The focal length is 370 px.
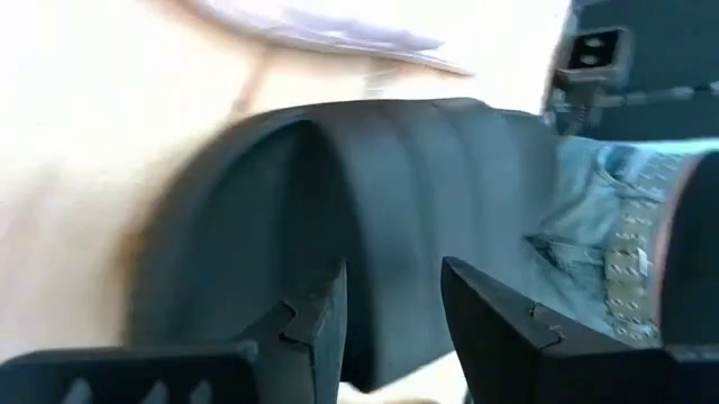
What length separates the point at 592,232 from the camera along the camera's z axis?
541 mm

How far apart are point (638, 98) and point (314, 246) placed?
285.7 centimetres

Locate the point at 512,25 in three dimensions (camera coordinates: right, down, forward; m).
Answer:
(0.109, -0.131, 0.261)

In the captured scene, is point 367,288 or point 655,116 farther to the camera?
point 655,116

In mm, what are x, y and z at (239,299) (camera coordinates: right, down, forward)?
(-41, 31, 121)

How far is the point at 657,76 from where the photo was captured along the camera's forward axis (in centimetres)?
223.0

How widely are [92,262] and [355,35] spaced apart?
121 millimetres

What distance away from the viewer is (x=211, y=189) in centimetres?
11.1

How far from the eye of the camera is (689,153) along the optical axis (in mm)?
481

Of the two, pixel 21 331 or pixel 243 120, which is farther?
pixel 243 120

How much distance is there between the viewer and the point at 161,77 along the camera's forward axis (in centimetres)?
10.5

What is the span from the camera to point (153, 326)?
10.5 cm

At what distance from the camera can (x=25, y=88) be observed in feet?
0.280

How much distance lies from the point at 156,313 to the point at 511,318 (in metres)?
0.096

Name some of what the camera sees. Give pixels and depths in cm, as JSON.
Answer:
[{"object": "black slide", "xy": [371, 225], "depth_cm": 12.0}]

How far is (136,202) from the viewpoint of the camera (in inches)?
4.08

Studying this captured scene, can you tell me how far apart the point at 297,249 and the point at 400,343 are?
4.8 cm
